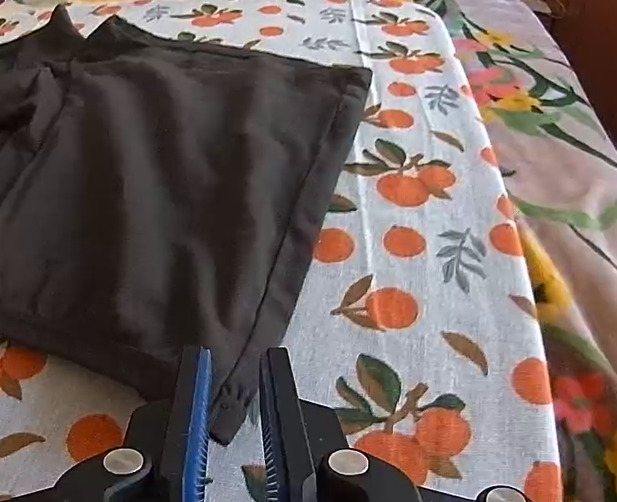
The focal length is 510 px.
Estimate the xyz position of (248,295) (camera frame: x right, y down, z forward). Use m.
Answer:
(-0.023, 0.017, 0.200)

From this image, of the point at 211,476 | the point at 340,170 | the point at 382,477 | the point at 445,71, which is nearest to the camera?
the point at 382,477

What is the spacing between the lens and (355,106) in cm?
31.3

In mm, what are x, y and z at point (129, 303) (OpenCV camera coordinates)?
(-69, 21, 194)

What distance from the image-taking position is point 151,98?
0.313m

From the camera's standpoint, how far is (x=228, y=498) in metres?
0.149

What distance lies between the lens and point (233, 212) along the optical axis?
23.4 cm

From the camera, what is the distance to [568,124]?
0.803 meters

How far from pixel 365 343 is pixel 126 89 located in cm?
24.1

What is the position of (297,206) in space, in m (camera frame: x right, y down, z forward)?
(-0.005, -0.020, 0.241)

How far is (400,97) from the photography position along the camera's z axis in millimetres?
323

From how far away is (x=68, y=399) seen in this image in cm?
17.8

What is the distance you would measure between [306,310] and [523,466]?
0.100m

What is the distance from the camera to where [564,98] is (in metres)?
0.871

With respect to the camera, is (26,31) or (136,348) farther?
(26,31)

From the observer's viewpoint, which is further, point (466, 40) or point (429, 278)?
point (466, 40)

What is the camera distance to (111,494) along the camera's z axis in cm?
6.7

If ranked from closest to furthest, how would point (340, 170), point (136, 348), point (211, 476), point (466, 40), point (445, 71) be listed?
point (211, 476), point (136, 348), point (340, 170), point (445, 71), point (466, 40)

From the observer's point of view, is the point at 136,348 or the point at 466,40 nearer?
the point at 136,348

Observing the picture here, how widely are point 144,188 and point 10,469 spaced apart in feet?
0.482

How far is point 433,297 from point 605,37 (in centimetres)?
167.0

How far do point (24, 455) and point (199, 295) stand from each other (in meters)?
0.091

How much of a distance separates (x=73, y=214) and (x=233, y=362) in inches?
4.72
